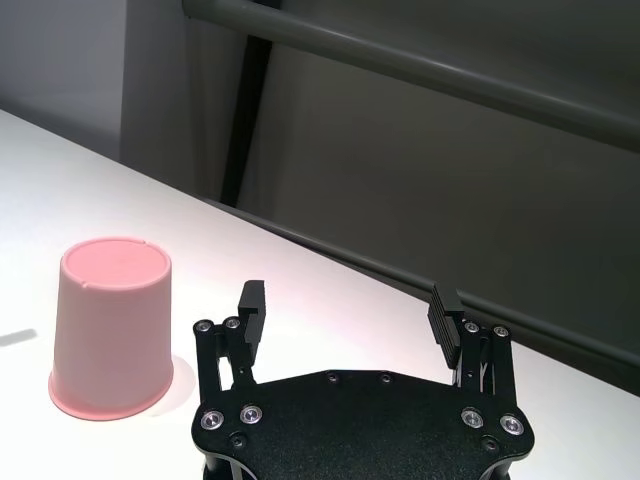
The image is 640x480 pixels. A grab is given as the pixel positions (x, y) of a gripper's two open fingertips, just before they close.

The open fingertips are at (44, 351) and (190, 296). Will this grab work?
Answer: Yes

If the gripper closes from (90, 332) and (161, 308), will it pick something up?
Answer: No

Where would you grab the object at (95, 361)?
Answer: [[30, 312], [188, 308]]

